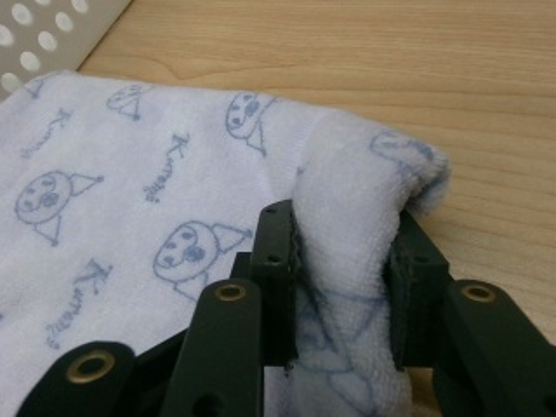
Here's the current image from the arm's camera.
The surface at column 70, row 400 to the surface at column 511, row 30, how far, in cm?

17.2 centimeters or so.

what is distance of the surface at column 525, row 181 to the camera
Answer in cm.

Maybe 10.9 centimeters.

How far does the camera sit from the surface at column 555, row 317, in cm?

Depth: 9.1 centimeters.

Let me know whether the surface at column 409, row 256 is farther from the camera than 3 centimeters.

Yes

